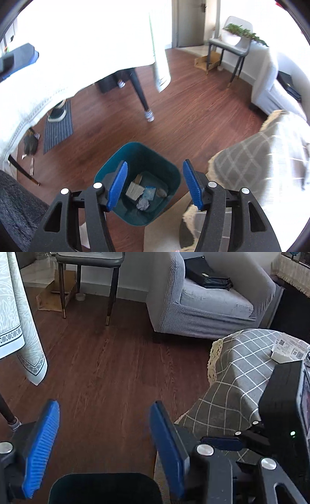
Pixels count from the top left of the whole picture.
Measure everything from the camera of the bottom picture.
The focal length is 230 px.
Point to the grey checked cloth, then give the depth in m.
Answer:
(246, 383), 0.365 m

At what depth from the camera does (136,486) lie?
1.583ft

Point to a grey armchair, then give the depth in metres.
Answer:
(216, 302), 1.173 metres

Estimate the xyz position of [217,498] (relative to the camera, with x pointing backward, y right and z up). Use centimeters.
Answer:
(-6.0, 2.0, -3.6)

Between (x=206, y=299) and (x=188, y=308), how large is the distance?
11.3cm

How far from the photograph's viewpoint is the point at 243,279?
1.30 meters

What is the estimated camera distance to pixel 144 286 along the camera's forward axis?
1.70 metres

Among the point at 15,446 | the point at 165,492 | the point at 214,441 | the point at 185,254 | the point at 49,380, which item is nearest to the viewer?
the point at 15,446

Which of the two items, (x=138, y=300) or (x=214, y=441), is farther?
(x=138, y=300)

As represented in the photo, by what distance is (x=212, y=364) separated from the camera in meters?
0.51

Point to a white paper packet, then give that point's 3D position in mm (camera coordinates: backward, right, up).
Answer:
(286, 349), at (-442, 296, 49)

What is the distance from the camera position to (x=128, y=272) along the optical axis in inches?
63.40

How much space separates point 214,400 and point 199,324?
927mm

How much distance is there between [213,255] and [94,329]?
3.258 ft

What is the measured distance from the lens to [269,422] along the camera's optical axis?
0.14 m

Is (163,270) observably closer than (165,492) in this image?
No

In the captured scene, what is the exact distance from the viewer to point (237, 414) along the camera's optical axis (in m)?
0.36

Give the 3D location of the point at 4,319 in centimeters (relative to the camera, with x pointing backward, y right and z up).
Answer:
(-35.7, -28.5, 10.8)

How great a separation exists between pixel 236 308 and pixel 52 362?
41.20 inches

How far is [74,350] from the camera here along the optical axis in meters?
1.16
